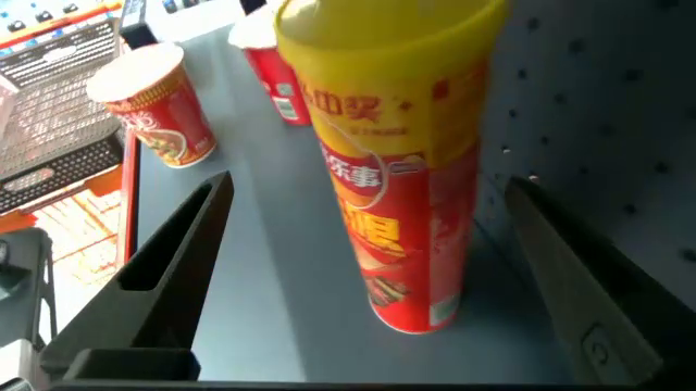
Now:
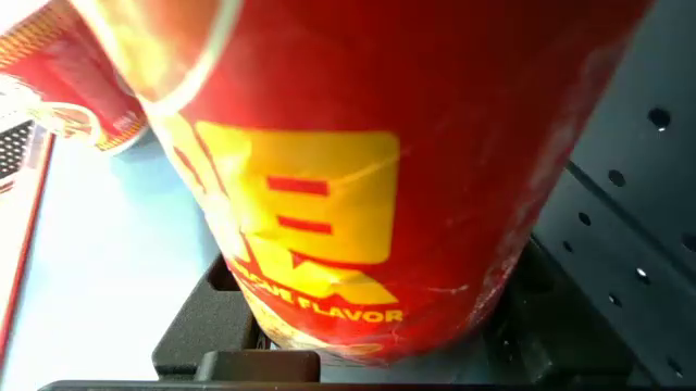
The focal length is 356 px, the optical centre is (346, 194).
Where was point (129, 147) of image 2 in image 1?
[200, 161]
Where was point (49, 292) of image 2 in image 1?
hidden
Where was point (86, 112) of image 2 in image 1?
[181, 137]
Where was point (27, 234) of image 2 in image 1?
[128, 220]
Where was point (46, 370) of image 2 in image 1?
hidden
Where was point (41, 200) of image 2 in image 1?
[136, 198]
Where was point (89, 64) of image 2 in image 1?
[188, 105]
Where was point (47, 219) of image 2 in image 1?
[143, 211]
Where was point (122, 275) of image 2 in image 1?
hidden
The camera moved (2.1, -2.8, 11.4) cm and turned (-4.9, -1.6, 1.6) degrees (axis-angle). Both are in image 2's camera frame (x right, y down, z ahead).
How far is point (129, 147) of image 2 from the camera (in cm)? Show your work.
In image 1: (200, 161)
Lens distortion: small
With the camera's turn undone = (200, 161) rotated by (4.9, 1.6, -1.6) degrees = (209, 134)
Shift in x = 209 − 129 = 80 px
Pixels from centre = 209 − 346 = -137 px
Depth = (focal length × move right − pixels from centre × move ahead) ÷ shift = (356 × 2.1 − (-137) × 11.4) ÷ 80 = (747.6 − (-1561.8)) ÷ 80 = 2309.4 ÷ 80 = 28.9 cm
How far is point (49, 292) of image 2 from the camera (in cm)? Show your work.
In image 1: hidden, so can't triangulate
Depth ≈ 22.5 cm
